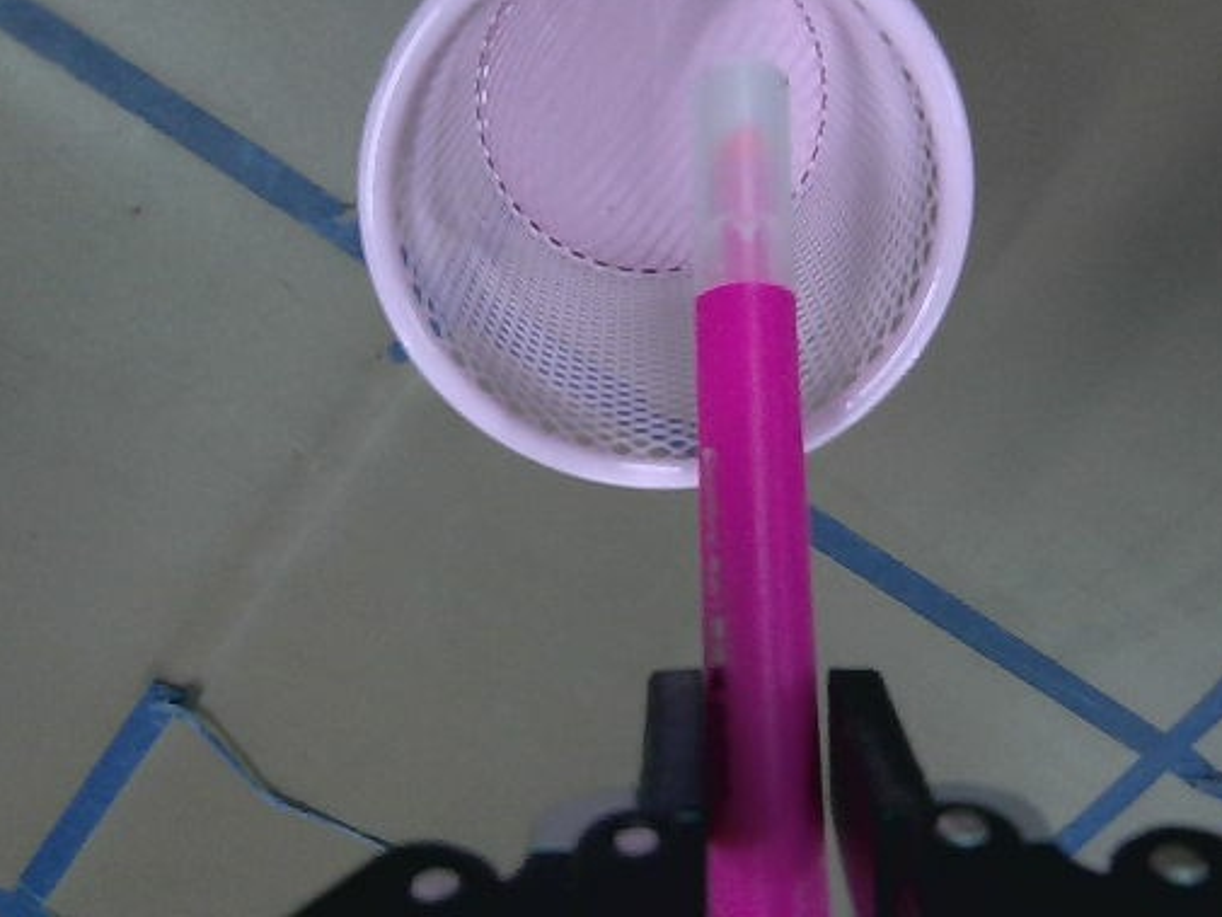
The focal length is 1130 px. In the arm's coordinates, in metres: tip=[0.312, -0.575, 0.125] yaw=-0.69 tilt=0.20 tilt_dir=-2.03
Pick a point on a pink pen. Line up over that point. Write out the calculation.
Pink pen: at (758, 620)
Where the gripper would land: (762, 741)
Offset right in the picture ≈ 0.000 m
Offset up in the picture ≈ 0.021 m
Picture right, in the arm's axes = (cos(yaw), sin(yaw)) = (cos(-0.69), sin(-0.69)) = (0.771, -0.637)
Picture up, in the arm's axes = (-sin(yaw), cos(yaw)) = (0.637, 0.771)
Move = offset right × picture right + offset up × picture up = 0.000 × (0.771, -0.637) + 0.021 × (0.637, 0.771) = (0.013, 0.016) m
New position = tip + move = (0.312, -0.575) + (0.013, 0.016) = (0.325, -0.559) m
Distance to move = √(0.013² + 0.016²) = 0.021 m
Lined up before moving (within 0.02 m)? 0.021 ≥ 0.02, so no
